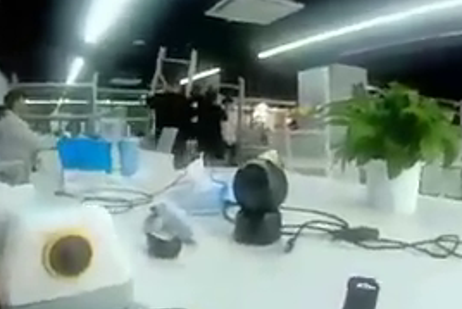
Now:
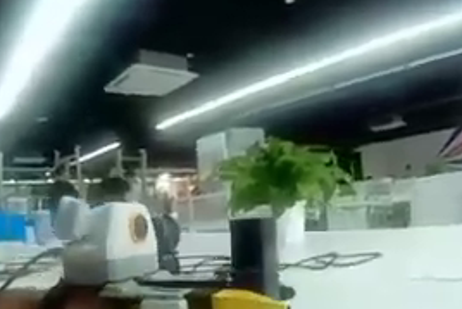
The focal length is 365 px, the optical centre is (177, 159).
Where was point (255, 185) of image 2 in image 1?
[374, 137]
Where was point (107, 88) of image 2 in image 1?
[208, 13]
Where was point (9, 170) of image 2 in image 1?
[104, 90]
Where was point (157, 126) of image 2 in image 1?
[259, 55]
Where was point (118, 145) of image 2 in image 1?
[217, 71]
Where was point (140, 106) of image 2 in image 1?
[242, 32]
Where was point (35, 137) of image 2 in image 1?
[133, 58]
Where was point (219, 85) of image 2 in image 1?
[324, 19]
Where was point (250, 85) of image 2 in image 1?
[357, 22]
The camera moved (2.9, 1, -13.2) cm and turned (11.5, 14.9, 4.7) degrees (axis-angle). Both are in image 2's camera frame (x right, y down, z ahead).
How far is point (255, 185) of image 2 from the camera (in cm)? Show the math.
Same point in image 1: (374, 137)
Lens distortion: too large to triangulate
Depth ≈ 96.6 cm
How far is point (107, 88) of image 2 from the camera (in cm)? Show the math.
Same point in image 1: (208, 13)
Lens distortion: too large to triangulate
Depth ≈ 470.8 cm
